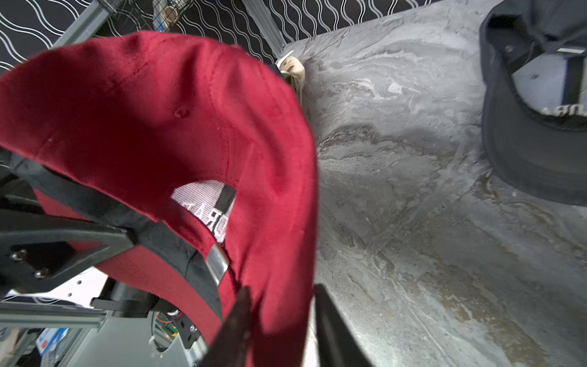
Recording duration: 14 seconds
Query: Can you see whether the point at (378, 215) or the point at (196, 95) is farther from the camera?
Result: point at (378, 215)
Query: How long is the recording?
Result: The recording is 14 seconds long.
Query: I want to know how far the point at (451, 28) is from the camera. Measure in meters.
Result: 0.380
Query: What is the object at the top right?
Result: It is a dark grey or navy cap.
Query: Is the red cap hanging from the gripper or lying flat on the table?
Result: Held up in the gripper
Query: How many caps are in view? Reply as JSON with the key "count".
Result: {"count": 2}
